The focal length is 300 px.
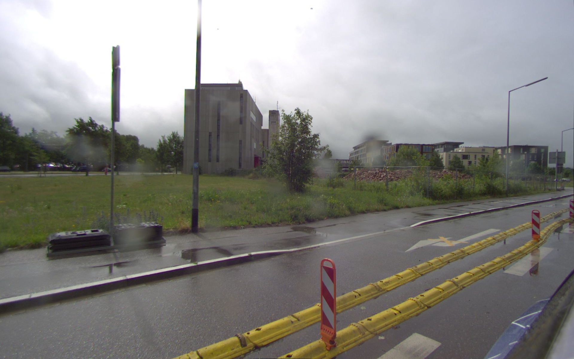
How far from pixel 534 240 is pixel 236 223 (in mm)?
7087

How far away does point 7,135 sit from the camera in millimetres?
64337

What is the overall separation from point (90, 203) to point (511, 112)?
29.3m

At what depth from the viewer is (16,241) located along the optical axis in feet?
17.3

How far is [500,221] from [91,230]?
480 inches

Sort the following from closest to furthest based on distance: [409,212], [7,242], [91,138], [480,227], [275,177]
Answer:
[7,242] → [480,227] → [409,212] → [275,177] → [91,138]

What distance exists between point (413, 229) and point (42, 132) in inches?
3714

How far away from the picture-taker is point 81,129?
53.0 metres

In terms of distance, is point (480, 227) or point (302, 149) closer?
point (480, 227)

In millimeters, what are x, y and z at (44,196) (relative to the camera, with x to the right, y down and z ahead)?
(-12357, 1020, 15347)

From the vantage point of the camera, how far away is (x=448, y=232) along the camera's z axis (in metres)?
8.14

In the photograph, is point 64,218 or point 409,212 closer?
point 64,218

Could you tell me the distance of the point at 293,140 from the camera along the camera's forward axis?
17562 millimetres

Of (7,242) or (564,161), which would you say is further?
(564,161)

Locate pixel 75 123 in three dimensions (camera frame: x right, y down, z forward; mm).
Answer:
(-37814, -9261, 54134)

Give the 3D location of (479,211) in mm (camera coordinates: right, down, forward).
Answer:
(8475, 1480, 12791)

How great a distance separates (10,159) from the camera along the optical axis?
75.4 m

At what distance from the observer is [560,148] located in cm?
3772

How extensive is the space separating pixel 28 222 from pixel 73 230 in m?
1.19

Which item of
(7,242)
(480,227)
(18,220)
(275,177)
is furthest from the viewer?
(275,177)

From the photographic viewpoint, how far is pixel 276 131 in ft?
65.0

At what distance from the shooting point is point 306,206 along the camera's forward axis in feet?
34.6

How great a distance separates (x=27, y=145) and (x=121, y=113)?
86.4m
